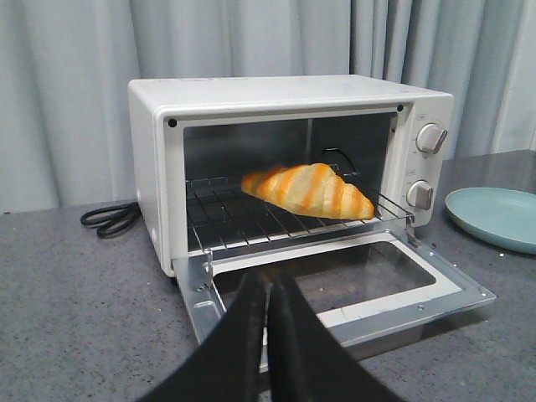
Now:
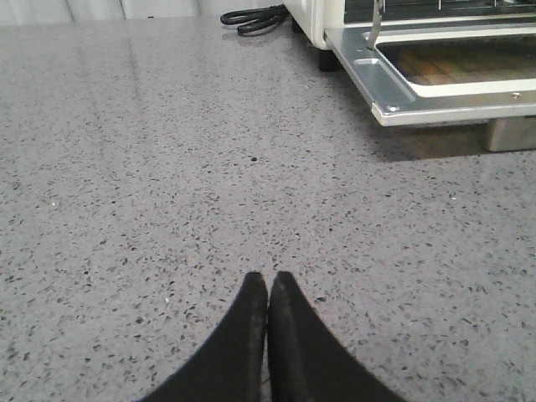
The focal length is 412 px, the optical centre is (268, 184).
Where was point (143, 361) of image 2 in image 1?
out of view
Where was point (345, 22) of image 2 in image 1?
[189, 249]
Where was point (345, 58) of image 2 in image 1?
[186, 301]
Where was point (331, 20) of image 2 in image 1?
[176, 254]
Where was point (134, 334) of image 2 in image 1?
out of view
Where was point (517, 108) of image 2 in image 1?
hidden
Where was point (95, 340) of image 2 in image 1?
out of view
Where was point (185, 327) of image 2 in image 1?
out of view
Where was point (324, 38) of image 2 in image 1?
[172, 269]
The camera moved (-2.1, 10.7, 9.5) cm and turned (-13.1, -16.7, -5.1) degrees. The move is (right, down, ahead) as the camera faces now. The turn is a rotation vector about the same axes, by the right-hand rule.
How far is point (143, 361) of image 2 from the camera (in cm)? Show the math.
Same point in image 1: out of view, so can't triangulate
Depth ≈ 15.2 cm
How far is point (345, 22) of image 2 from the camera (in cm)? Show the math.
Same point in image 1: (189, 249)
Lens distortion: small
Corrected for the turn = (189, 249) rotated by (13.1, 16.7, 5.1) degrees = (310, 152)
Parallax in y = 152 - 22 = 130 px
Pixels from centre = 152 - 184 = -32 px
Depth = (focal length * move down - pixels from centre * move ahead) / parallax = (412 * 10.7 - (-32) * 9.5) / 130 = (4408.4 - (-304)) / 130 = 4712.4 / 130 = 36.2 cm
